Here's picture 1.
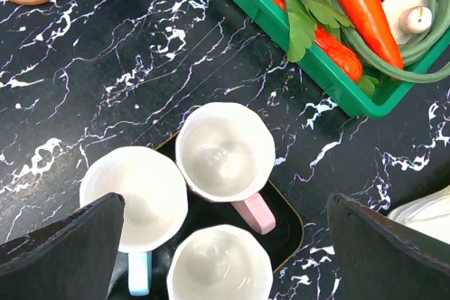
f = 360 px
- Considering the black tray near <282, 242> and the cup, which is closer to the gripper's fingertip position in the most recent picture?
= cup
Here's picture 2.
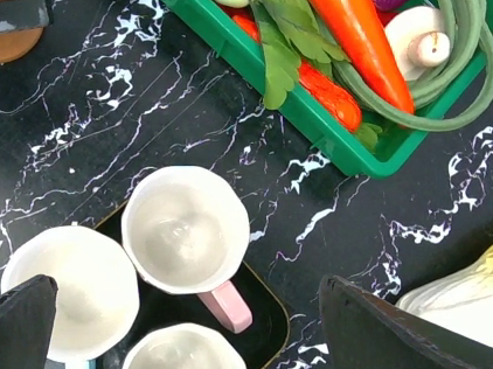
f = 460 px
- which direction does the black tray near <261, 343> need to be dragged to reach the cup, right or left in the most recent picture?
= left
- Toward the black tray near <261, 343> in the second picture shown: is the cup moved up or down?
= down
